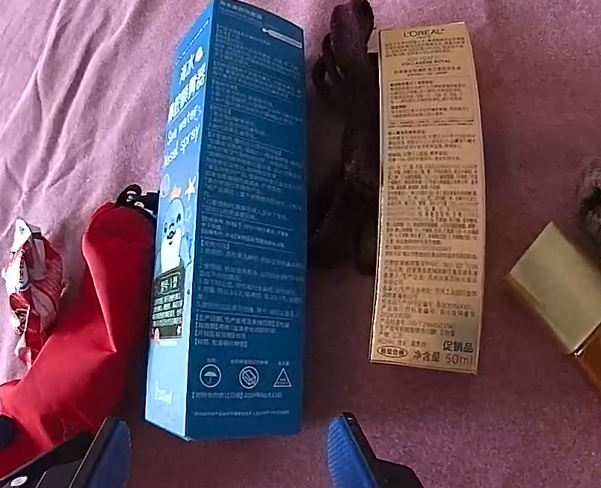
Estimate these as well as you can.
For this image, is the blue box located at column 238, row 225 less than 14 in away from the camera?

Yes

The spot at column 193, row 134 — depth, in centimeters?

Roughly 16.2 cm

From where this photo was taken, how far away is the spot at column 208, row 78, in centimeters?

Roughly 16.2 cm

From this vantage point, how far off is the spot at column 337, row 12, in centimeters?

Roughly 16.6 cm

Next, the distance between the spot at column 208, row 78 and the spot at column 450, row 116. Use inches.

Roughly 3.4 in

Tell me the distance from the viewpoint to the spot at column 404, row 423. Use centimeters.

Roughly 16.5 cm

